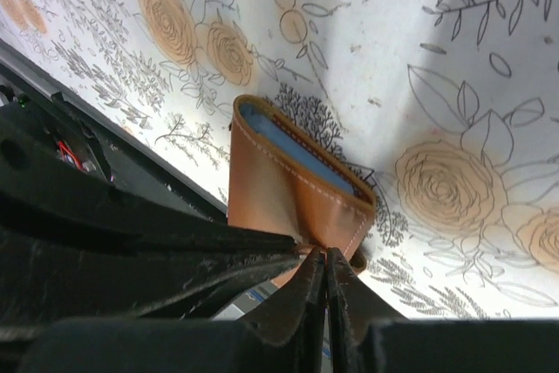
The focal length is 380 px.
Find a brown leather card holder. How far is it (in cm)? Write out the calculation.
Pixel: (300, 196)
Edge pixels: (231, 157), (375, 198)
Span in pixels = sqrt((375 - 231)^2 + (198 - 157)^2) = 150 px
Real span: about 6.6 cm
Depth = focal length * real span / span in pixels = 380 * 6.6 / 150 = 16.7 cm
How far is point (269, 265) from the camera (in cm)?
15.6
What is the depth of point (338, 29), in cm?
12.0
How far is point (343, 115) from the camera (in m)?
0.14
